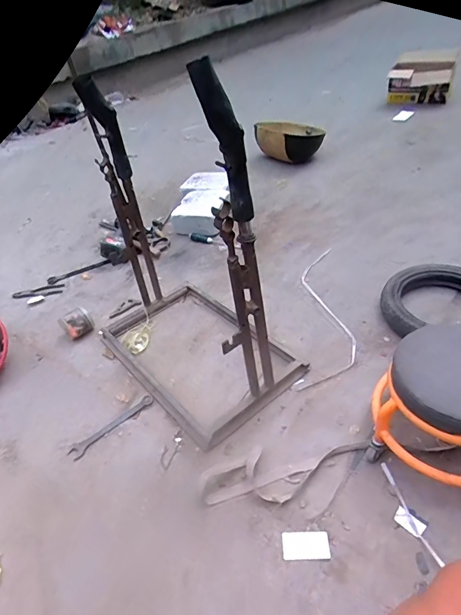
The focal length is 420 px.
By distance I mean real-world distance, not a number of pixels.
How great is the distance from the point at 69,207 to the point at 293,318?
122.8 cm

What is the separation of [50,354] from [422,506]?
3.457ft

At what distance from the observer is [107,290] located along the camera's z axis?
1.457 metres

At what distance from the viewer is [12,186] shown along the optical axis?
2.124 meters

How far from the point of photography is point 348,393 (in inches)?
42.10

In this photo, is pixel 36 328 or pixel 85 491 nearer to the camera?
pixel 85 491

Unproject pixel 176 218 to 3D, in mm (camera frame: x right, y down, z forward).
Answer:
(-208, -342, 1625)

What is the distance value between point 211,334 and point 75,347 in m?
0.414

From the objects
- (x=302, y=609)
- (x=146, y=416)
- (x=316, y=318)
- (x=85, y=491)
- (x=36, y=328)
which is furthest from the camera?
(x=36, y=328)

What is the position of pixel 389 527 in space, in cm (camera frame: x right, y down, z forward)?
(31.2, 43.2, 82.4)

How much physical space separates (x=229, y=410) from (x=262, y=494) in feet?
0.696

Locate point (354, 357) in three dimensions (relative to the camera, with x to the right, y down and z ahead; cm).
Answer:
(34.2, 13.7, 115.4)

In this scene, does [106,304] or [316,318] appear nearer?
[316,318]

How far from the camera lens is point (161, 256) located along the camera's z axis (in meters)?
1.555

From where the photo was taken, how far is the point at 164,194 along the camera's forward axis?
1810 millimetres

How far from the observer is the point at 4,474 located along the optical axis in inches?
39.29

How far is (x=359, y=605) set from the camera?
2.377 feet

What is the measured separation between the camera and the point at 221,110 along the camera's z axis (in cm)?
63.1

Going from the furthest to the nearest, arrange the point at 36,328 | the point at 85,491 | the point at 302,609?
the point at 36,328
the point at 85,491
the point at 302,609

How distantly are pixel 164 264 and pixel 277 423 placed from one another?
749 mm

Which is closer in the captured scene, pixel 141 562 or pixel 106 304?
pixel 141 562

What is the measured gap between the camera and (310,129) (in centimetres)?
183.1

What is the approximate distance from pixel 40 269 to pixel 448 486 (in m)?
1.469
